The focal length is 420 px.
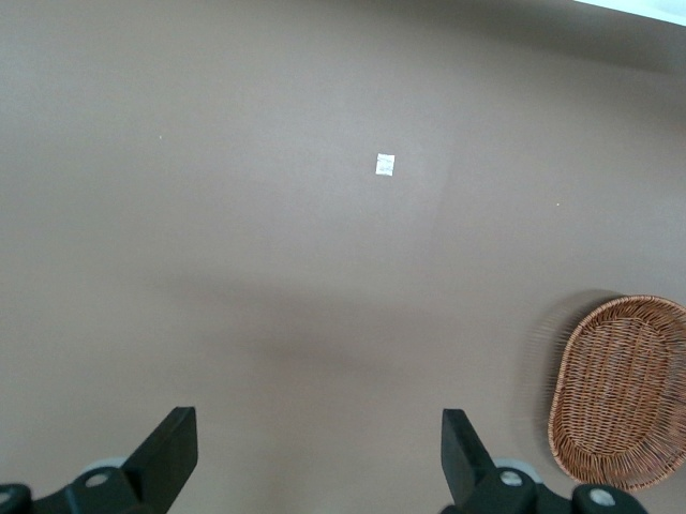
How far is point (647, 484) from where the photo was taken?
61.8 centimetres

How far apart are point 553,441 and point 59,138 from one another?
0.83m

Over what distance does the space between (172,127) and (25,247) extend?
0.27 m

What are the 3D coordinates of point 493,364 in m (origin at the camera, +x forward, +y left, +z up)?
(0.628, -0.224, -0.155)

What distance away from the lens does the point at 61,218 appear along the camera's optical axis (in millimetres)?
580

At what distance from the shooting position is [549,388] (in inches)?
24.92

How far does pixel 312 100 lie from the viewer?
568 millimetres

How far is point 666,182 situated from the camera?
1.978 feet

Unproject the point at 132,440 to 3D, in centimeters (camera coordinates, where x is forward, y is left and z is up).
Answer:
(64.6, 33.4, -27.9)

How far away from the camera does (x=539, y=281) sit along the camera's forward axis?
613mm

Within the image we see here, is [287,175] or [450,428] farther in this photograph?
[287,175]

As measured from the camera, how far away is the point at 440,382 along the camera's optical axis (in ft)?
2.06

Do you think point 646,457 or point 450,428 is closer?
point 450,428

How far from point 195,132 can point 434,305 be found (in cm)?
41.8

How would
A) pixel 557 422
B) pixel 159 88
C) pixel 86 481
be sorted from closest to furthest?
pixel 86 481 → pixel 159 88 → pixel 557 422

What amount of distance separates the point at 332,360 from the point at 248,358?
125mm

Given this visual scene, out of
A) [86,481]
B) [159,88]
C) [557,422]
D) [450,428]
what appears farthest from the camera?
[557,422]

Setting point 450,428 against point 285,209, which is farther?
point 285,209

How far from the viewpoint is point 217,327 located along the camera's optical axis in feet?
1.99

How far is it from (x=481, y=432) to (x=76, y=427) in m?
0.62

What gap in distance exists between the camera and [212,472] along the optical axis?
631 mm

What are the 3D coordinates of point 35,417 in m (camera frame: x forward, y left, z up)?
(0.614, 0.460, -0.230)

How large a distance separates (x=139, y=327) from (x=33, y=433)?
231mm
